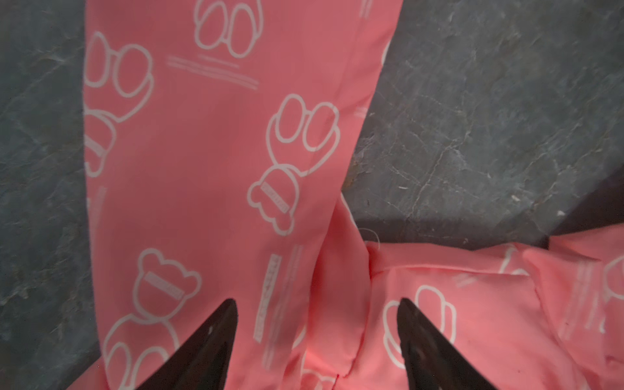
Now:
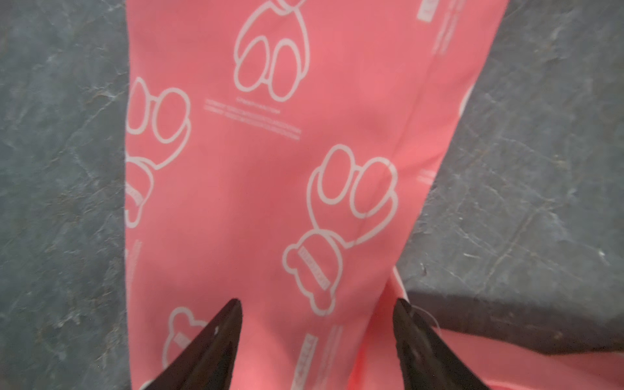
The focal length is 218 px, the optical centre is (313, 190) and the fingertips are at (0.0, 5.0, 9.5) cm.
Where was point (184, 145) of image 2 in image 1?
[147, 99]
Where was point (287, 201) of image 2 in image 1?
[249, 146]
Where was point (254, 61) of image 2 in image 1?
[213, 23]
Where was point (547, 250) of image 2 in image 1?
[454, 178]
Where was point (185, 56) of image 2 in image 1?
[145, 18]
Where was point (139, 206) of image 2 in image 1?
[102, 157]
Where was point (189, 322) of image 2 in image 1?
[160, 261]
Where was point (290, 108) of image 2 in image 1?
[248, 64]
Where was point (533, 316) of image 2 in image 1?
[448, 229]
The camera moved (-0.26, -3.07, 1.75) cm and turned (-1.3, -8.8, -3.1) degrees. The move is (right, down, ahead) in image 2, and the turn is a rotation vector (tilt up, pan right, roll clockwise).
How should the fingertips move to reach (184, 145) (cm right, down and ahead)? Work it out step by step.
In image 1: (147, 99)
Lens distortion: small
With the camera's turn undone = (147, 99) rotated by (1.3, 8.8, 3.1) degrees = (198, 95)
Parallax in y = 95 − 145 = -50 px
Pixels from centre = 95 − 190 = -95 px
Depth = (focal length × move down − pixels from centre × move ahead) / parallax = (218 × (-3.07) − (-95) × 1.75) / (-50) = (-669.26 − (-166.25)) / (-50) = -503.01 / (-50) = 10.1 cm
Right of the camera ≈ -6.0 cm
Down from the camera ≈ -1.9 cm
From the fingertips = (right, down, depth) − fingertips = (-6.0, -1.9, 10.1) − (0.0, 5.0, 9.5) = (-6.0, -6.9, 0.6) cm
Is that point where the fingertips would close? no
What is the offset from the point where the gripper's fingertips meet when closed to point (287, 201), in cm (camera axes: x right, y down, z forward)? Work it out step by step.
In image 1: (249, 146)
Lens distortion: small
With the camera's turn undone = (249, 146) rotated by (1.3, 8.8, 3.1) degrees = (286, 140)
Parallax in y = 140 − 201 = -61 px
Pixels from centre = 140 − 190 = -50 px
Depth = (focal length × move down − pixels from centre × move ahead) / parallax = (218 × (-3.07) − (-50) × 1.75) / (-61) = (-669.26 − (-87.5)) / (-61) = -581.76 / (-61) = 9.5 cm
Right of the camera = (x − centre x) × depth / focal length = (287 − 313) × 9.5 / 218 = -1.1 cm
Down from the camera = (y − centre y) × depth / focal length = (201 − 190) × 9.5 / 218 = 0.5 cm
From the fingertips = (right, down, depth) − fingertips = (-1.1, 0.5, 9.5) − (0.0, 5.0, 9.5) = (-1.1, -4.5, 0.0) cm
Is that point where the fingertips would close? no
